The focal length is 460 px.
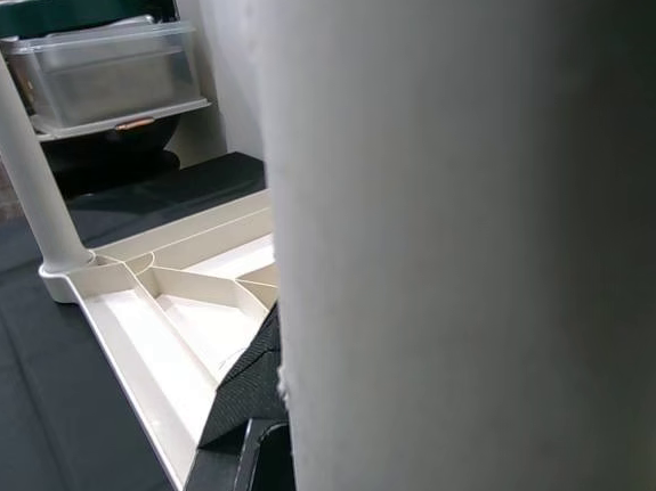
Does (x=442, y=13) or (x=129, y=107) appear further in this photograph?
(x=129, y=107)

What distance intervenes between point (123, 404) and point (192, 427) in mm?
81

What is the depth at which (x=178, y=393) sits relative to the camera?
32.6 centimetres

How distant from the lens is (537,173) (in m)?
0.04

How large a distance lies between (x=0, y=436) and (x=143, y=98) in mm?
600

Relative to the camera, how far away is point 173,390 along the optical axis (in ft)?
1.08

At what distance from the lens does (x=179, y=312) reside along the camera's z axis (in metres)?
0.41

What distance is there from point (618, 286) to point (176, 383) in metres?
0.34

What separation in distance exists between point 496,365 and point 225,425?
0.04 m

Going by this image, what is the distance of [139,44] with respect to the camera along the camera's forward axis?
746mm

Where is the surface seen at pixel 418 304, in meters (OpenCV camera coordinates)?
(0.009, 0.006, 0.048)

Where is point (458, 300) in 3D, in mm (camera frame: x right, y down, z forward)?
(13, 6, 47)

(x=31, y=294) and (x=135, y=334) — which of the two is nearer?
(x=135, y=334)

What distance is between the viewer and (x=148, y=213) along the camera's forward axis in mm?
642

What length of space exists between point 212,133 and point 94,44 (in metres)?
0.24

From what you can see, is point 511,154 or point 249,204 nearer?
point 511,154

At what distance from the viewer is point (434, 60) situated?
39mm

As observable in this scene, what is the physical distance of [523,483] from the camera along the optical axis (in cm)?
5.4

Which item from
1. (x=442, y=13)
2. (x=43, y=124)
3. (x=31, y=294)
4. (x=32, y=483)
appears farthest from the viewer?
(x=43, y=124)

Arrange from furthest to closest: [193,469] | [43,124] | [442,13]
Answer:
[43,124] > [193,469] > [442,13]

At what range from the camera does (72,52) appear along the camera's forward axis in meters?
0.69

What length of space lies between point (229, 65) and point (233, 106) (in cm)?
6.9

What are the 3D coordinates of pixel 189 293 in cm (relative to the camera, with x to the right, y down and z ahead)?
(-12.9, 4.5, 43.2)
